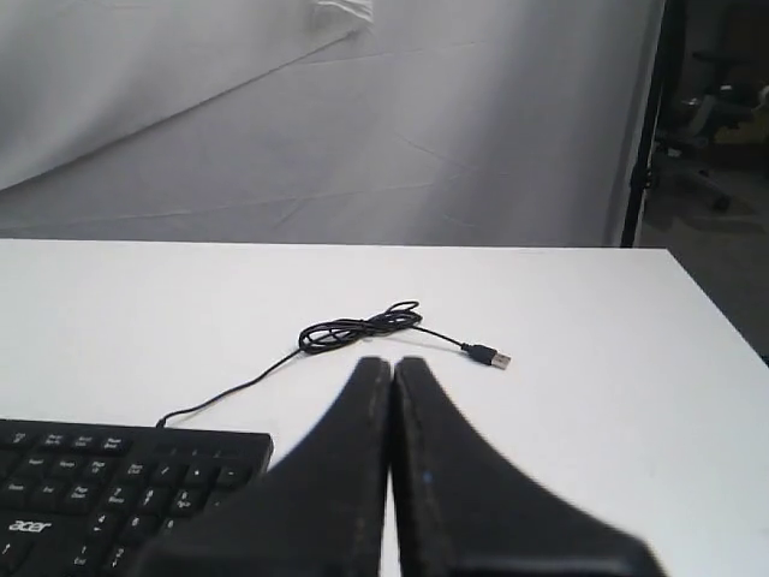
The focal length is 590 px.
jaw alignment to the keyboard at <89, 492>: Left: 168 millimeters, then down: 168 millimeters.
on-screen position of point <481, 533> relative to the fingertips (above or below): Below.
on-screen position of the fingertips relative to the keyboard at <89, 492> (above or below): Above.
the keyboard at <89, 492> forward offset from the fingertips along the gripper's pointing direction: 177 millimeters.
